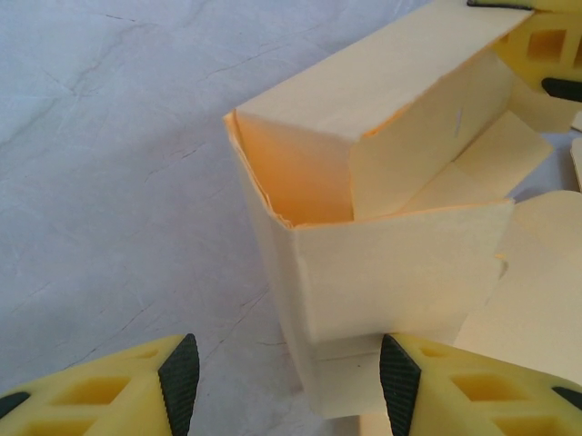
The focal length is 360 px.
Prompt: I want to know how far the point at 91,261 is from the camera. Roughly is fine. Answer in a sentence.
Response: The point at 91,261 lies at roughly 15 cm from the camera.

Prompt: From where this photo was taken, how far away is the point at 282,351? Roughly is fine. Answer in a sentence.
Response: From the lens, the point at 282,351 is about 15 cm away.

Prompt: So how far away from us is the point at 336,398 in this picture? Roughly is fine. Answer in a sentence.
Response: The estimated depth of the point at 336,398 from the camera is 11 cm.

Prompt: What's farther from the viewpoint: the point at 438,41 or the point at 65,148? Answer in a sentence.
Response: Of the point at 438,41 and the point at 65,148, the one farther from the camera is the point at 65,148.

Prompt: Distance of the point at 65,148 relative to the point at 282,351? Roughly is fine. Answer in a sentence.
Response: The segment joining the point at 282,351 and the point at 65,148 has a length of 14 cm.

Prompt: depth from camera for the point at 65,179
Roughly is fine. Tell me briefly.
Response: The point at 65,179 is at a depth of 17 cm.

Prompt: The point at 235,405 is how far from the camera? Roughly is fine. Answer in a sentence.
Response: Along the camera's viewing axis, the point at 235,405 is 14 cm out.

